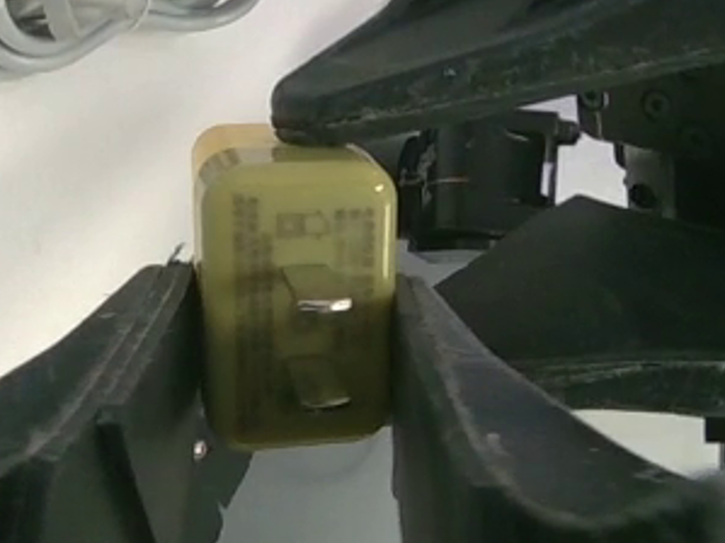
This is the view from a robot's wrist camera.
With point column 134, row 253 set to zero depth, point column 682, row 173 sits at -8.9 inches.
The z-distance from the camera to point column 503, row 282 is 6.9 inches.
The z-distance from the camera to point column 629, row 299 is 6.5 inches.
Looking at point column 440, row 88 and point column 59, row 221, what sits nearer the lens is point column 440, row 88.
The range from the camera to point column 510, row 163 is 19.2 inches.
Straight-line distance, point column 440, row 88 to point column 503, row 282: 2.2 inches.
